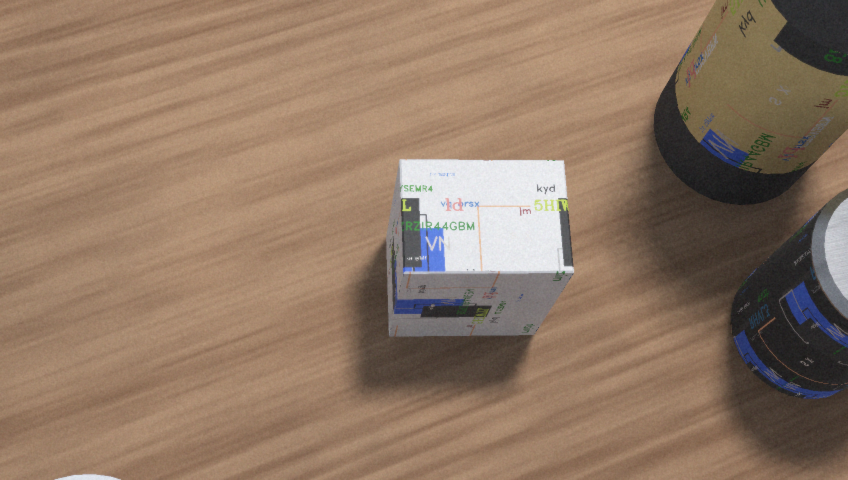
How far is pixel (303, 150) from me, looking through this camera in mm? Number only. 602
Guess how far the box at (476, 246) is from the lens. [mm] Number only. 488
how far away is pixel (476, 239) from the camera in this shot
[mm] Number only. 489
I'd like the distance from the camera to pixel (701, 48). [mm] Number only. 550
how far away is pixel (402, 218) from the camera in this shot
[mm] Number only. 490
